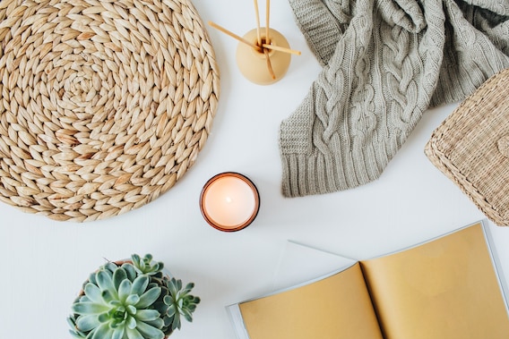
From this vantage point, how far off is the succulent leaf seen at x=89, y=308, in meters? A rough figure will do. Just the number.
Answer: 0.84
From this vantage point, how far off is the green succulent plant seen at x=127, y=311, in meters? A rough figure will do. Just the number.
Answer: 0.83
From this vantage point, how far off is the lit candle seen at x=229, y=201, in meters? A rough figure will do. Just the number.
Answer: 0.95
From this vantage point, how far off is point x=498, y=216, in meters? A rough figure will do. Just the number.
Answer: 0.92
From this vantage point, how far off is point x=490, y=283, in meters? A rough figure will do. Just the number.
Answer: 0.99
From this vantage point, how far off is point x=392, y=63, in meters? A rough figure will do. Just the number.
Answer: 0.97
